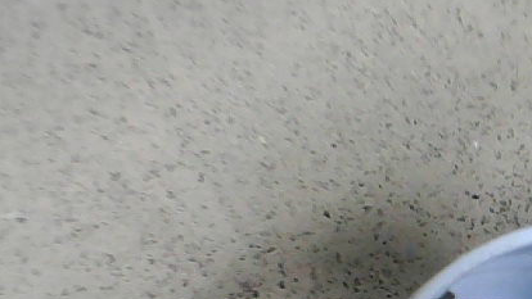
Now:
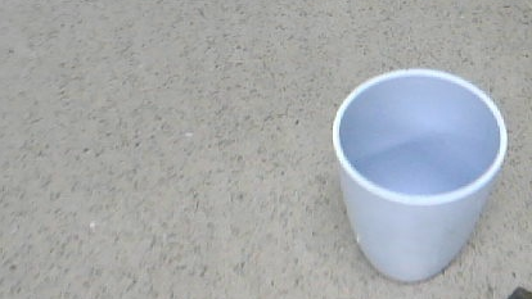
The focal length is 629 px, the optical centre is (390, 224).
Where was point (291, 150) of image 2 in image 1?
[196, 236]
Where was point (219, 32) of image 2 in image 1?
out of view
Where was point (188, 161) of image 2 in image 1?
[25, 272]
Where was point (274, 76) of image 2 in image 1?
[151, 85]
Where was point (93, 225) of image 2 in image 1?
out of view
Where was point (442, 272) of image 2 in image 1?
out of view
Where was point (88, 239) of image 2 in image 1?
out of view
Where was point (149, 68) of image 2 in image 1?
out of view
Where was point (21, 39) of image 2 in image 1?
out of view
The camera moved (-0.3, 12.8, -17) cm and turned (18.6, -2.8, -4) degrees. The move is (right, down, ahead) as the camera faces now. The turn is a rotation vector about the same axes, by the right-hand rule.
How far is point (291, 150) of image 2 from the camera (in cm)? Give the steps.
Same point in image 1: (196, 236)
Lens distortion: small
With the camera's turn undone = (196, 236) rotated by (-18.6, 2.8, 4) degrees = (212, 434)
Shift in y = 434 − 150 = 284 px
Pixels from centre = 434 − 224 = 210 px
Depth = (focal length × move down − pixels from centre × move ahead) / shift = (629 × 12.8 − 210 × (-17)) / 284 = (8051.2 − (-3570)) / 284 = 11621.2 / 284 = 40.9 cm
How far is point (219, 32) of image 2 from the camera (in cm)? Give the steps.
Same point in image 1: out of view, so can't triangulate
Depth by eye ≈ 46.6 cm
